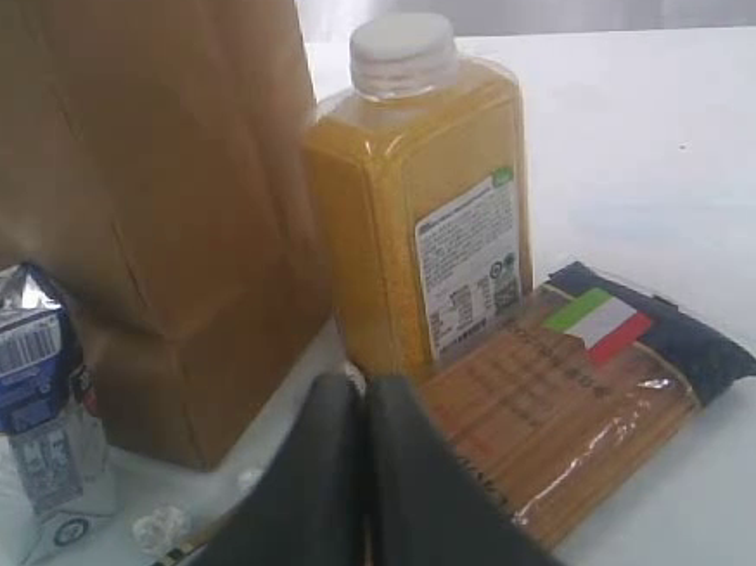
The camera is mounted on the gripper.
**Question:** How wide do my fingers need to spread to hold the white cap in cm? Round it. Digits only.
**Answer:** 4

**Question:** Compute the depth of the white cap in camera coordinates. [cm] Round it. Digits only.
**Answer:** 32

